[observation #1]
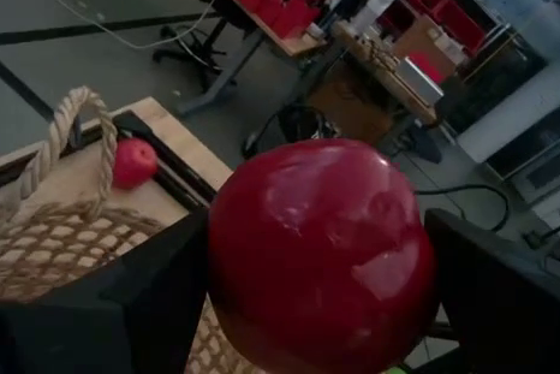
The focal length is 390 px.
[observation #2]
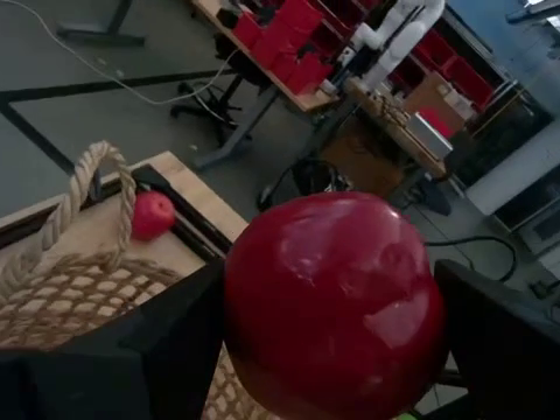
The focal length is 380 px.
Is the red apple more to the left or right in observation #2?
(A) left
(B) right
A
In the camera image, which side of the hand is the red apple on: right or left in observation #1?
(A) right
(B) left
B
